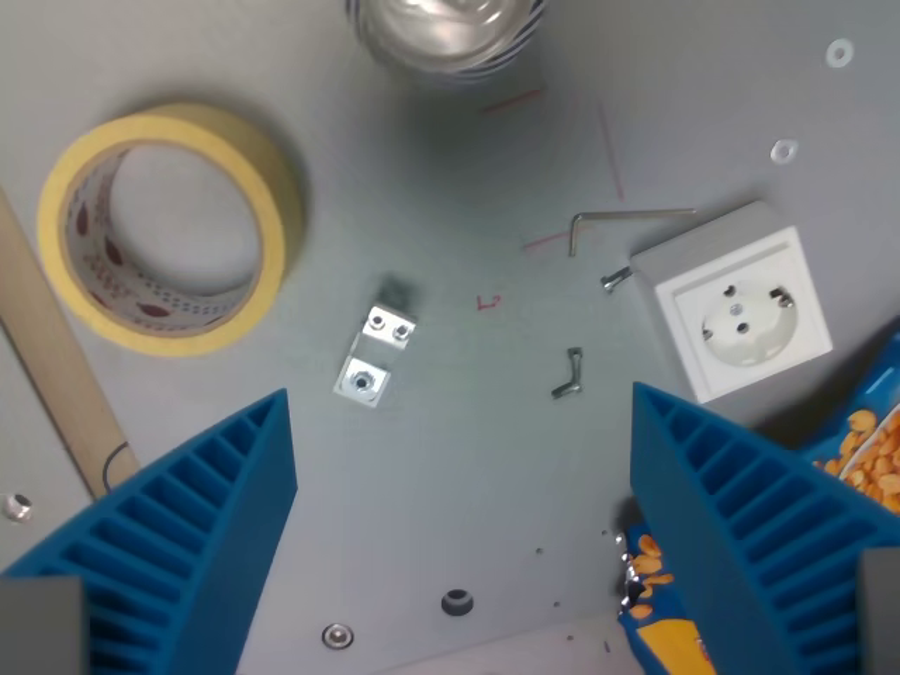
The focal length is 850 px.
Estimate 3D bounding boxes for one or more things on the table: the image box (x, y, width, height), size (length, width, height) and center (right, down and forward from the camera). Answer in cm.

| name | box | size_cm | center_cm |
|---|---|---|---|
| yellow masking tape roll | [38, 104, 264, 252] | [10.1, 9.6, 5.2] | [-11.6, -4.8, 37.4] |
| white power socket | [631, 202, 201, 200] | [6.4, 6.2, 5.2] | [12.5, -1.8, 39.0] |
| metal bracket | [333, 304, 83, 104] | [5.2, 2.2, 3.1] | [-3.6, 0.5, 40.7] |

